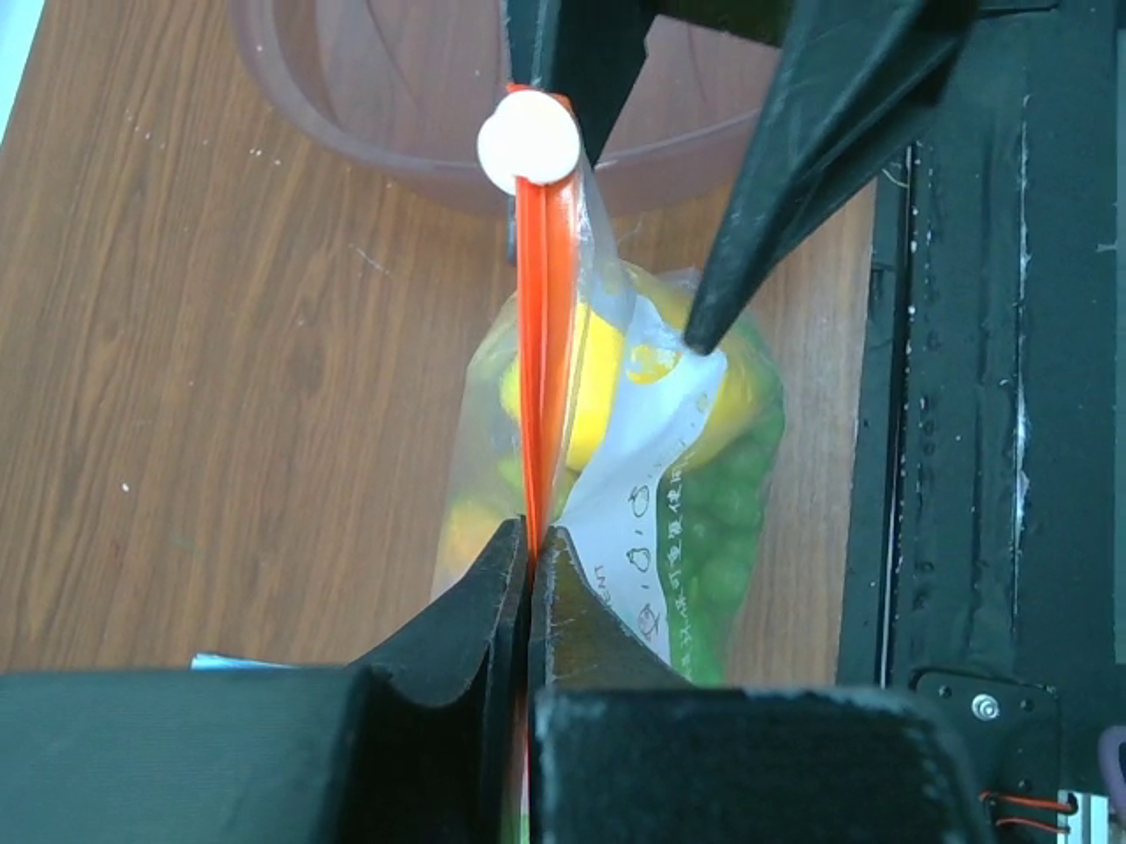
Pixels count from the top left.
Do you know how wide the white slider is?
1.7cm
